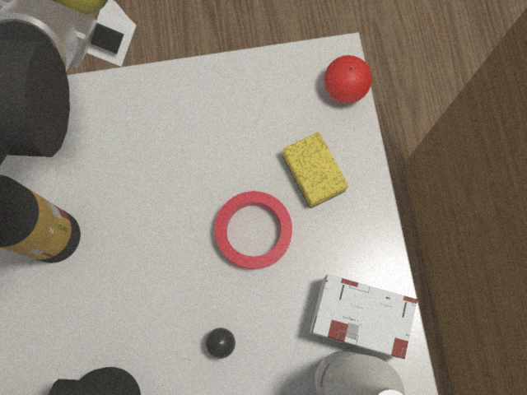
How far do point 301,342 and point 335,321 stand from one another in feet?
0.25

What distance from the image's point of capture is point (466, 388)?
1473 millimetres

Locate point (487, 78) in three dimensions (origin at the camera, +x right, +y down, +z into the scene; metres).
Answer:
(0.426, -0.227, 1.083)

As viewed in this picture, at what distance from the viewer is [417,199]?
1648 millimetres

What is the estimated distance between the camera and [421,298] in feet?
5.40

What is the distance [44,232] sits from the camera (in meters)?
0.68

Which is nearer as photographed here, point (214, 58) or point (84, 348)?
point (84, 348)

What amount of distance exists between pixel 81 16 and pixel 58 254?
1.300ft

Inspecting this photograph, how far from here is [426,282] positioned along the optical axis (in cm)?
165.7

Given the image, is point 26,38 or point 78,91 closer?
point 26,38

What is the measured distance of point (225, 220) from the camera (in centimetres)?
78.2

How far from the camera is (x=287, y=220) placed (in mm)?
781

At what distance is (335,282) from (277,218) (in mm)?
130

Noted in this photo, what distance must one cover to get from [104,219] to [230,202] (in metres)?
0.18

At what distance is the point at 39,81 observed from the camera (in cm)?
31.2

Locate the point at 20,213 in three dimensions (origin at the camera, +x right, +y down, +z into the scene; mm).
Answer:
(-263, 17, 616)

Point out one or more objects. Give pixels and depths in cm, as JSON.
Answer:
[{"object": "ball", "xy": [220, 343], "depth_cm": 72.8}, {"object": "box", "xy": [364, 316], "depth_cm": 71.4}]

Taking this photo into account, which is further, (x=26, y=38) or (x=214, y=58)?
(x=214, y=58)
